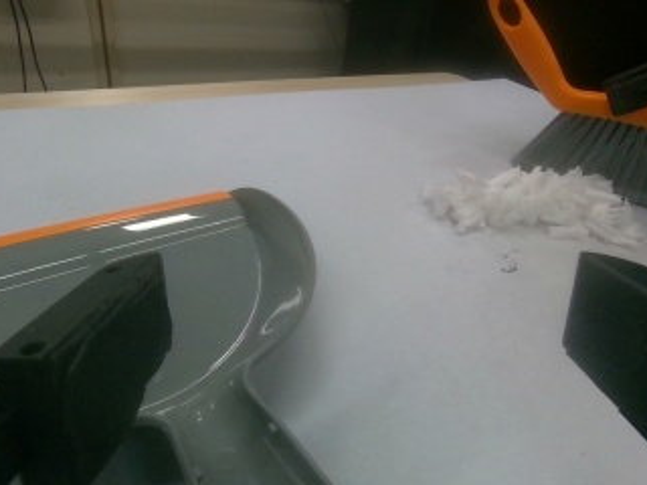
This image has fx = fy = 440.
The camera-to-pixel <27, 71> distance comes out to 118 cm.
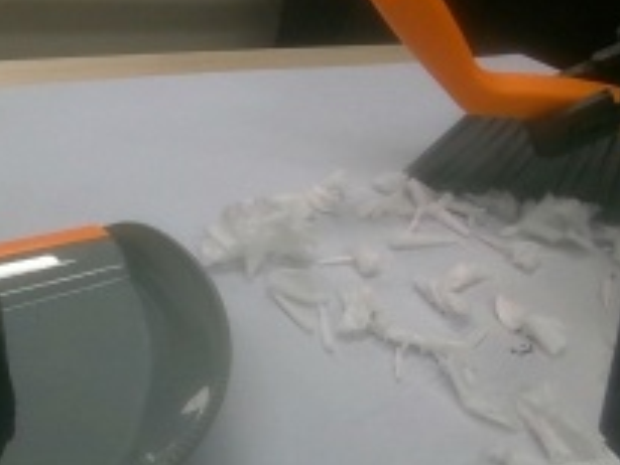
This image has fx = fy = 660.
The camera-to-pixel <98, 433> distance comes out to 18 cm.
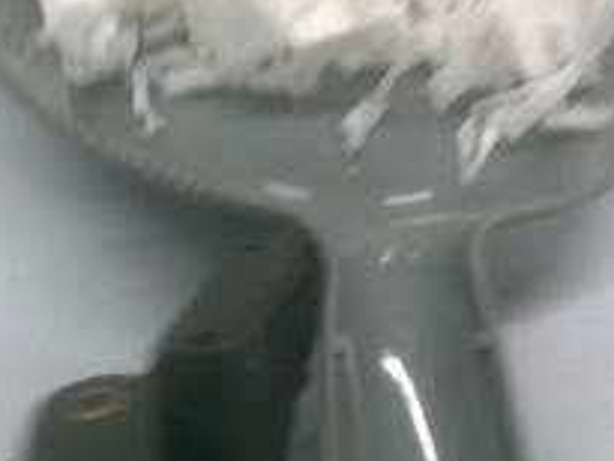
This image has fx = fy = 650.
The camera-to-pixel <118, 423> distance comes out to 6 cm.
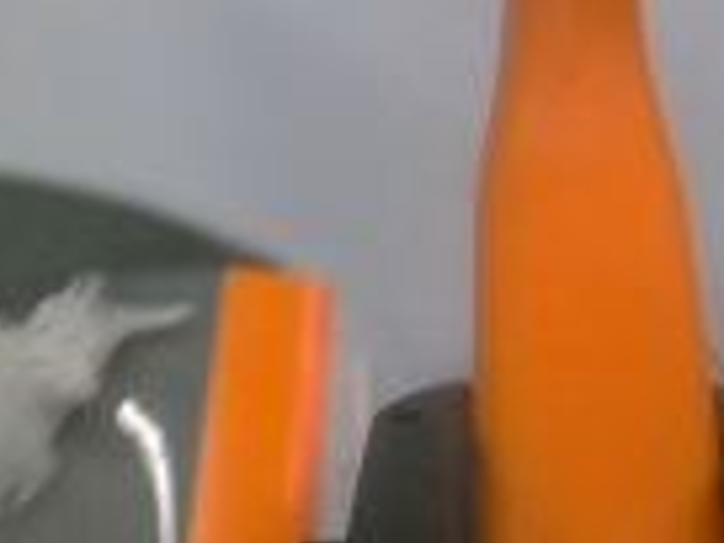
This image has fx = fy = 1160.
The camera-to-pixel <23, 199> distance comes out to 21 cm.
